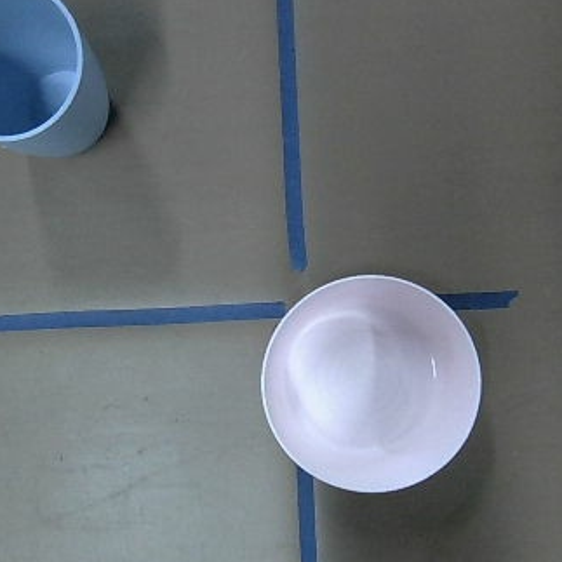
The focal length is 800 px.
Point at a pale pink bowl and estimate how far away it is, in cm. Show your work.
Position in the image: (369, 383)
Opposite edges: (261, 384), (481, 384)
Apparent span = 481 − 261 = 220 px
Physical span ≈ 12.1 cm
Distance = focal length × physical span ÷ apparent span = 800 × 12.1 ÷ 220 = 44.0 cm
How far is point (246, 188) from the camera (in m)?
0.488
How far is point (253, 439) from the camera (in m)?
0.492
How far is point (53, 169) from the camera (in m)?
0.496
